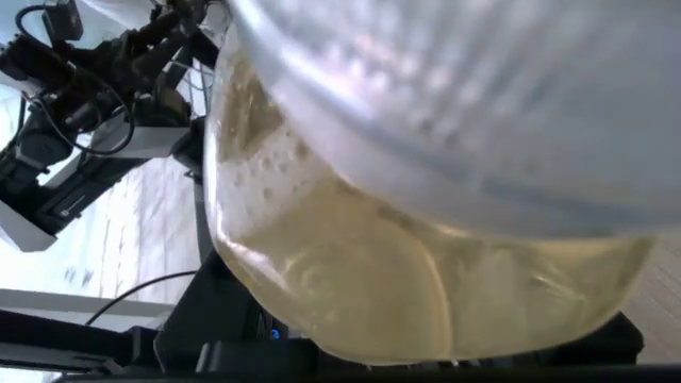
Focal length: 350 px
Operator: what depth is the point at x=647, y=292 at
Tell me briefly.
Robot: The point at x=647, y=292 lies at roughly 11.7 in from the camera.
